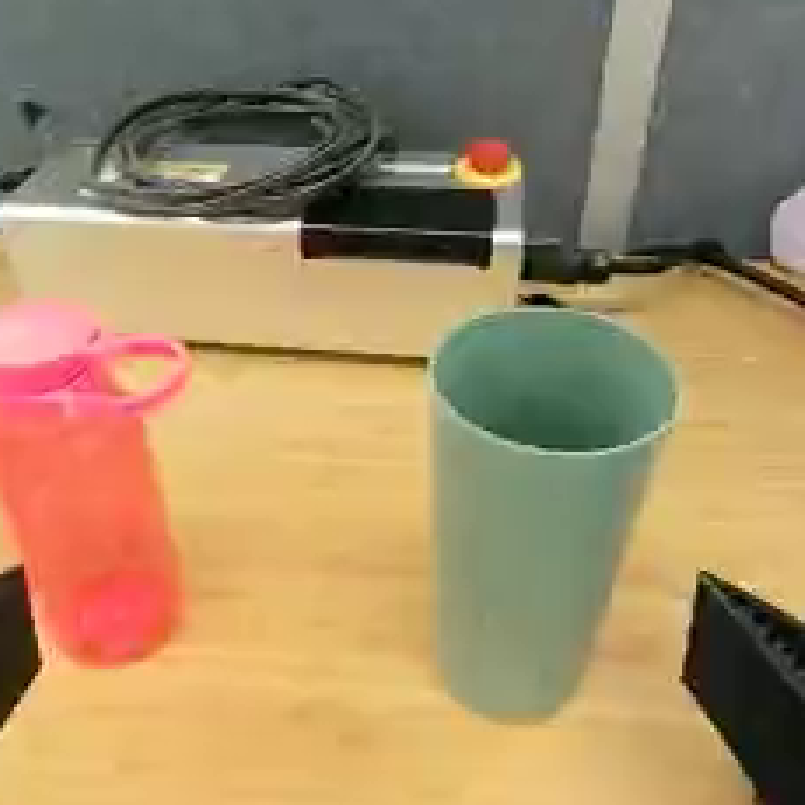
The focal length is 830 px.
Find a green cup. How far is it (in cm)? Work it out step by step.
Position in the image: (554, 400)
Opposite edges: (550, 308), (564, 696)
Span in the image = √((564 − 550)² + (696 − 308)²) = 388 px
Actual span ≈ 15.7 cm
Distance from the camera = focal length × actual span ÷ span in the image = 830 × 15.7 ÷ 388 = 33.6 cm
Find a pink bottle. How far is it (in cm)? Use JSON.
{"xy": [64, 428], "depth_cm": 29.4}
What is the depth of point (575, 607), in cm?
30.4
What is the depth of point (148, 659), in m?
0.38
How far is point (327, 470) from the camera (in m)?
0.47
